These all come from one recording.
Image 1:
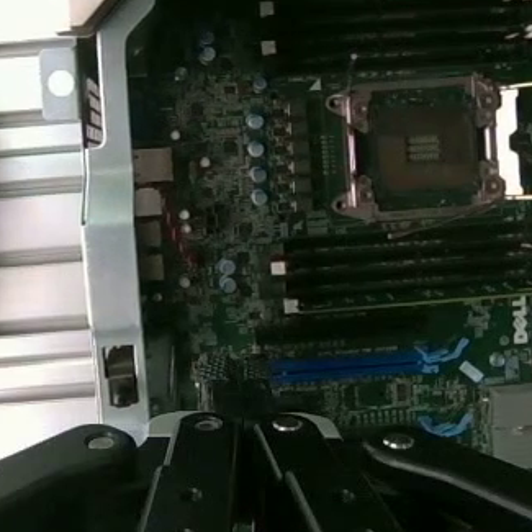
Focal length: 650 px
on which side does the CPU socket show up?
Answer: right
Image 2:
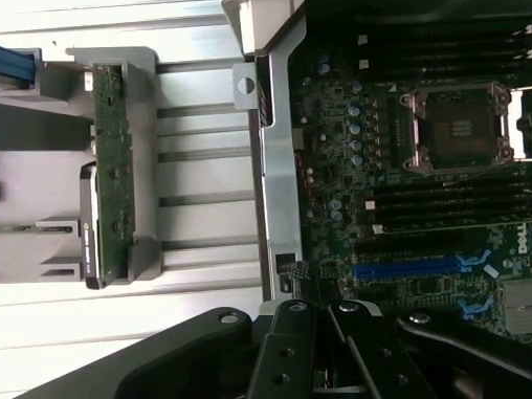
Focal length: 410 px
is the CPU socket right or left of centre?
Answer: right
